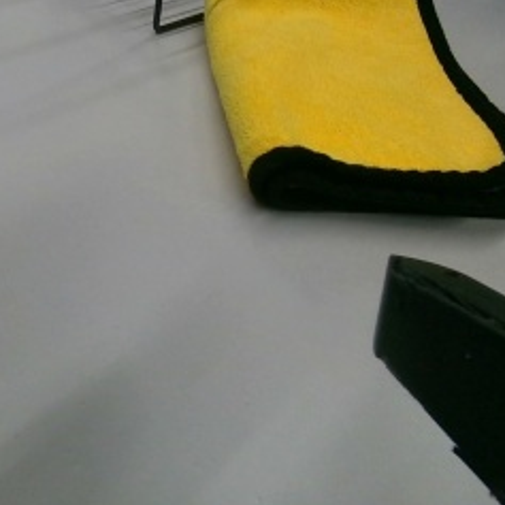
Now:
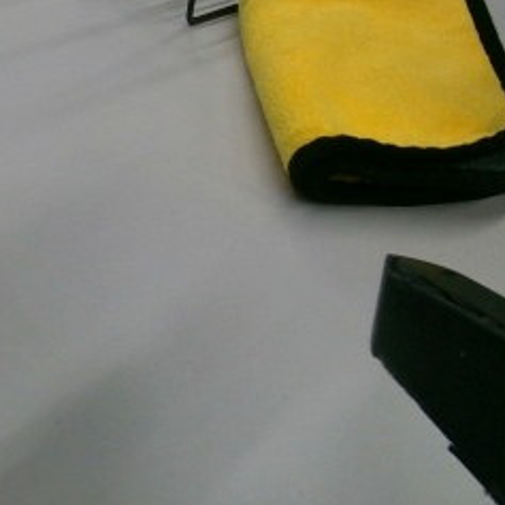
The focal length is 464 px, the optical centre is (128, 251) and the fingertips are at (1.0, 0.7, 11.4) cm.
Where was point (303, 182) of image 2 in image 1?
[262, 189]
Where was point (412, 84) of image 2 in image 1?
[370, 91]
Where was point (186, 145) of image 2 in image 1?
[151, 153]
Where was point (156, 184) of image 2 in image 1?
[122, 191]
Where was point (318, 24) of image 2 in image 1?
[280, 33]
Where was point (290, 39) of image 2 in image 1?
[253, 48]
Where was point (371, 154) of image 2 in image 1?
[327, 163]
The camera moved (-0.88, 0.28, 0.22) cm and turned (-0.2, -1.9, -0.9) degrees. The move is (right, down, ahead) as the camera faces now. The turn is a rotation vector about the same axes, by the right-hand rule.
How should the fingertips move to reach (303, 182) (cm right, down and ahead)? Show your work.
Same point in image 1: (262, 189)
Lens distortion: small
Corrected for the turn = (262, 189) rotated by (0.2, 1.9, 0.9) degrees = (280, 189)
Disparity in x = 280 - 303 = -23 px
Pixels from centre = 280 - 128 = 152 px
Depth = (focal length × move right - pixels from centre × move ahead) / disparity = (464 × (-0.88) - 152 × 0.22) / (-23) = (-408.32 - 33.44) / (-23) = -441.76 / (-23) = 19.2 cm
Right of the camera = (x - centre x) × depth / focal length = (303 - 128) × 19.2 / 464 = 7.2 cm
Down from the camera = (y - centre y) × depth / focal length = (182 - 251) × 19.2 / 464 = -2.9 cm
Offset = (right, down, depth) - fingertips = (7.2, -2.9, 19.2) - (1.0, 0.7, 11.4) = (6.2, -3.6, 7.8) cm
Between the fingers? no
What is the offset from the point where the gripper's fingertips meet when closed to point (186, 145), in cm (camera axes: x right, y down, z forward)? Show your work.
Same point in image 1: (151, 153)
Lens distortion: small
Corrected for the turn = (151, 153) rotated by (0.2, 1.9, 0.9) degrees = (168, 152)
Disparity in x = 168 - 186 = -18 px
Pixels from centre = 168 - 128 = 40 px
Depth = (focal length × move right - pixels from centre × move ahead) / disparity = (464 × (-0.88) - 40 × 0.22) / (-18) = (-408.32 - 8.8) / (-18) = -417.12 / (-18) = 23.2 cm
Right of the camera = (x - centre x) × depth / focal length = (186 - 128) × 23.2 / 464 = 2.9 cm
Down from the camera = (y - centre y) × depth / focal length = (145 - 251) × 23.2 / 464 = -5.3 cm
Offset = (right, down, depth) - fingertips = (2.9, -5.3, 23.2) - (1.0, 0.7, 11.4) = (1.9, -6.0, 11.8) cm
Between the fingers? no
